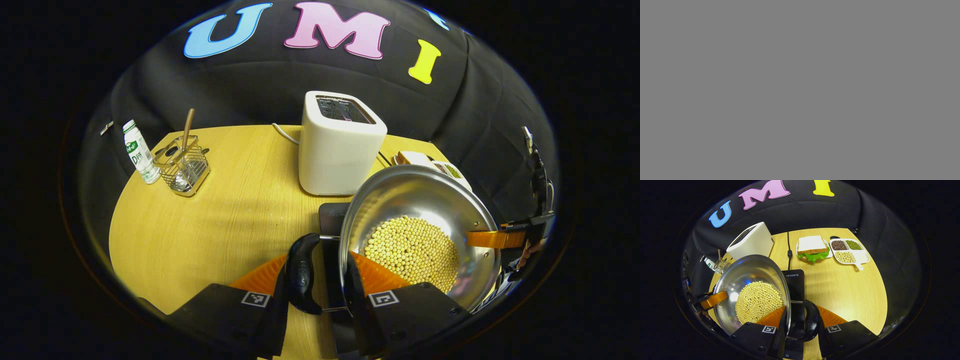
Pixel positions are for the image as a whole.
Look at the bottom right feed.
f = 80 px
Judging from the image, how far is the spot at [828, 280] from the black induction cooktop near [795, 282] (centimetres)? About 10.1 cm, straight-line.
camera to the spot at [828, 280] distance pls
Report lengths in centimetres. Around 23.3 cm.
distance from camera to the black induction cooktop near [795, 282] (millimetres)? Looks like 202 mm.
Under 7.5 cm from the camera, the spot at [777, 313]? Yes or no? no
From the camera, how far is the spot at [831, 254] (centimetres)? Depth: 27.1 cm.
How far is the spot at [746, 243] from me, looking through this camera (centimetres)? 20.8 cm from the camera.
